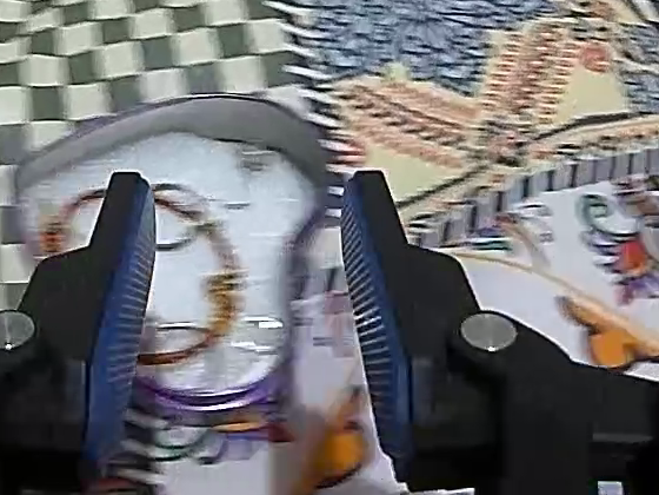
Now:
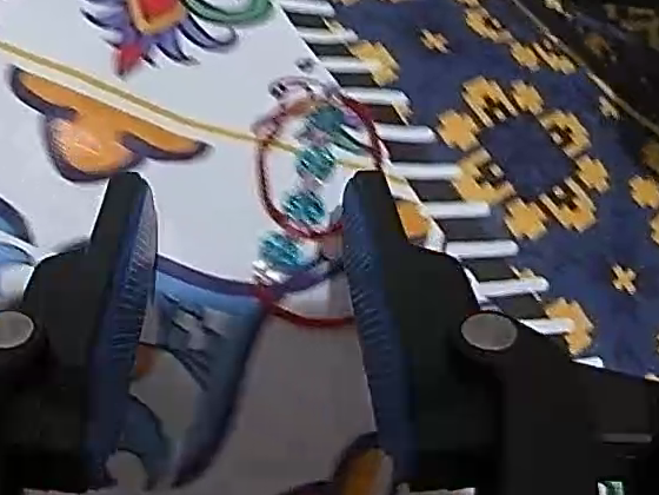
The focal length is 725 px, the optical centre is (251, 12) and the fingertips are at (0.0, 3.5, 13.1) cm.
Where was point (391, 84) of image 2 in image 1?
out of view
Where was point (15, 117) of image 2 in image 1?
[564, 328]
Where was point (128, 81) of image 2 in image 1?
[626, 309]
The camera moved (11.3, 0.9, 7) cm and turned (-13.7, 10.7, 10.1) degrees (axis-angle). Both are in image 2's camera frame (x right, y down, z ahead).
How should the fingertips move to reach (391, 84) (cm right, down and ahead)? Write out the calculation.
Same point in image 1: out of view, so can't triangulate
Estimated depth ≈ 15.9 cm
Right of the camera = (x - centre x) * depth / focal length = (391 - 251) * 15.9 / 725 = 3.1 cm
Down from the camera = (y - centre y) * depth / focal length = (84 - 12) * 15.9 / 725 = 1.6 cm
Offset = (right, down, depth) - fingertips = (3.1, 1.6, 15.9) - (0.0, 3.5, 13.1) = (3.1, -1.9, 2.8) cm
Between the fingers? no
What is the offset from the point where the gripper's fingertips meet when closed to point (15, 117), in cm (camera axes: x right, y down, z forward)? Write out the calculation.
Same point in image 1: (564, 328)
Lens distortion: too large to triangulate
Estimated depth ≈ 14.1 cm
Right of the camera ≈ -4.8 cm
Down from the camera ≈ 2.1 cm
Offset = (right, down, depth) - fingertips = (-4.8, 2.1, 14.1) - (0.0, 3.5, 13.1) = (-4.8, -1.4, 1.0) cm
Between the fingers? maybe
